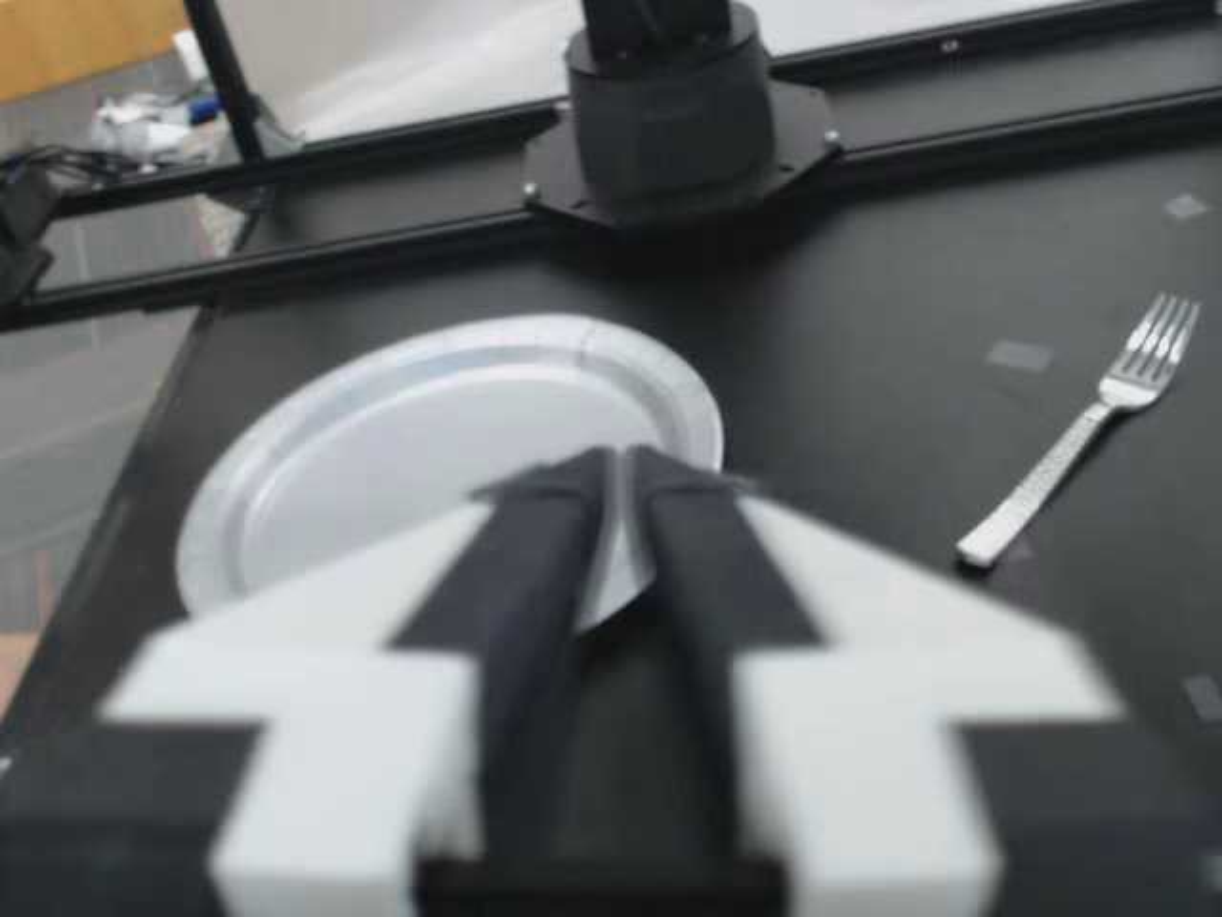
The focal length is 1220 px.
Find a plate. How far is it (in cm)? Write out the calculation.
Location: (388, 440)
Opposite edges: (189, 510), (690, 367)
Size in the image = √((690 − 189)² + (510 − 367)²) = 521 px
Physical size ≈ 27.3 cm
Distance = focal length × physical size / size in the image = 1220 × 27.3 / 521 = 63.9 cm
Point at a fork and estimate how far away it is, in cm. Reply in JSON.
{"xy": [1135, 383], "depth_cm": 58.3}
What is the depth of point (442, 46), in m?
1.105
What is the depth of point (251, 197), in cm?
101.3
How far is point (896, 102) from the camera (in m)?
0.919
